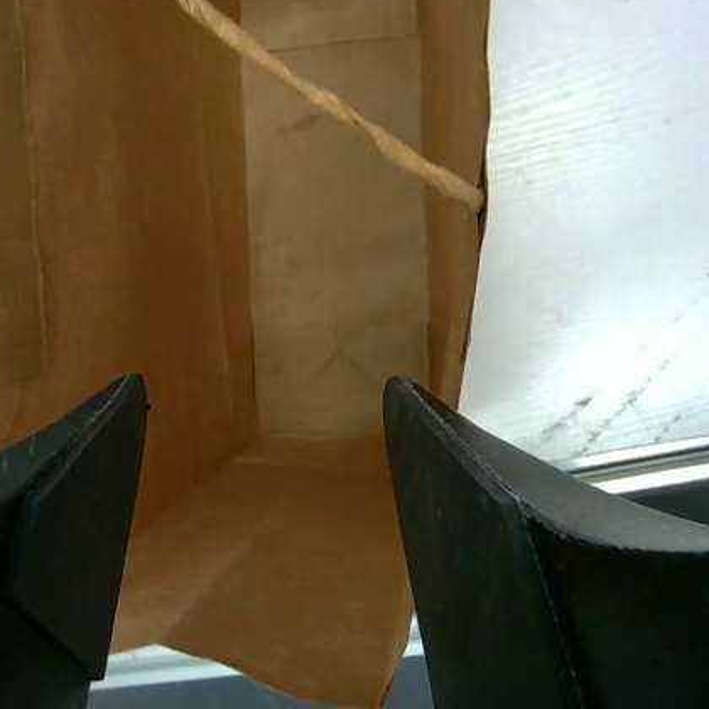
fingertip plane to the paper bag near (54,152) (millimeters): 116
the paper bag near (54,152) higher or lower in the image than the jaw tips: higher
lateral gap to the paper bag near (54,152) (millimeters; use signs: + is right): -77
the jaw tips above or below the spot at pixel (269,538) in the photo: above
